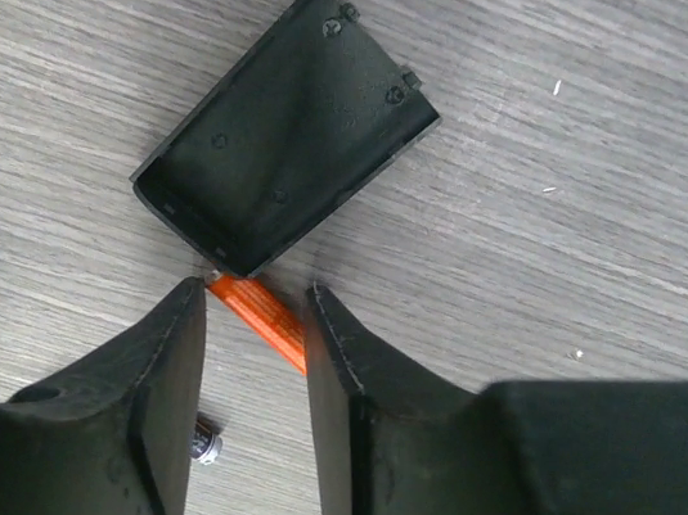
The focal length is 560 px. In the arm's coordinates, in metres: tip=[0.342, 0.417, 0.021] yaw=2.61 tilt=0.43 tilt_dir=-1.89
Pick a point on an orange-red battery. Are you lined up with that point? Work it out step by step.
Orange-red battery: pixel (243, 294)
Going straight down, the gripper lands at: (252, 289)
Error right in the picture ≈ -0.002 m
Error up in the picture ≈ 0.000 m
Picture right, in the arm's axes = (cos(yaw), sin(yaw)) = (cos(2.61), sin(2.61)) = (-0.862, 0.507)
Picture up, in the arm's axes = (-sin(yaw), cos(yaw)) = (-0.507, -0.862)
Move = error right × picture right + error up × picture up = -0.002 × (-0.862, 0.507) + 0.000 × (-0.507, -0.862) = (0.002, -0.001) m
New position = tip + move = (0.342, 0.417) + (0.002, -0.001) = (0.344, 0.416) m
Length of the move = √(0.002² + (-0.001)²) = 0.002 m
Lined up (within 0.02 m)? 0.002 < 0.02, so yes
